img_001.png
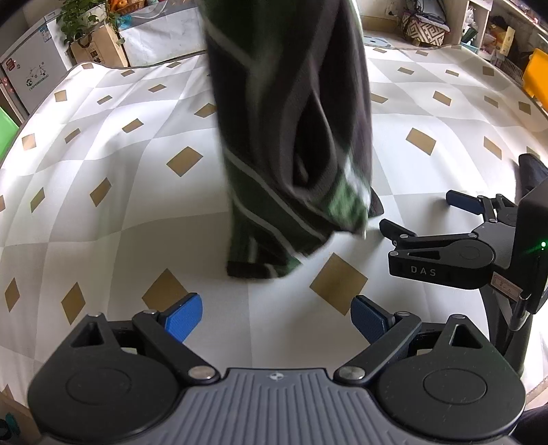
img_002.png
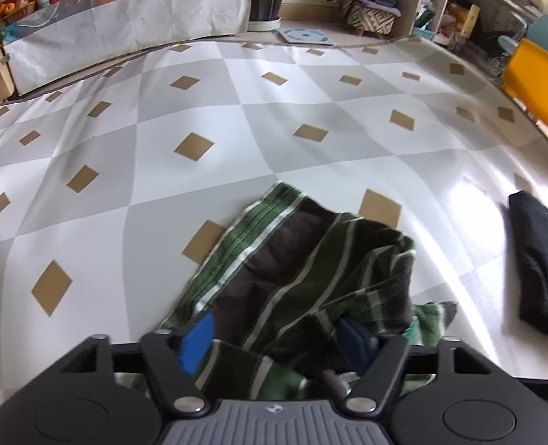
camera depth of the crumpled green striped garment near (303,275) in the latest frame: 23.9cm
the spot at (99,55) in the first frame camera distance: 91.4cm
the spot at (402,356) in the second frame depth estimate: 7.8cm
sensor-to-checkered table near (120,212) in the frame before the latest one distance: 30.4cm
